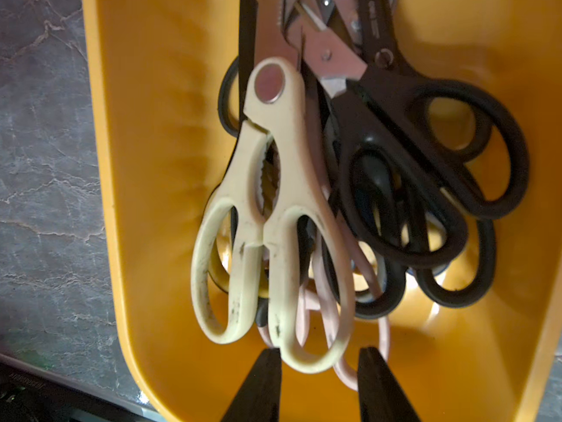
Q: How far back from the lens is the storage box at (157, 125)?
A: 0.137 meters, roughly.
Q: What is the true 3D distance from the storage box at (157, 125) to the spot at pixel (358, 201)?
A: Best guess: 0.094 meters.
Q: Quick check: how far is the spot at pixel (173, 320) from the spot at pixel (248, 133)?
A: Approximately 0.096 meters.
Q: Less than 0.2 meters between the lens and the spot at pixel (248, 133)? True or false?
A: true
Q: Where along the depth axis is the spot at pixel (75, 129), counting from the camera?
A: Roughly 0.205 meters.
Q: depth from camera for the spot at pixel (358, 201)
A: 0.114 meters or so.
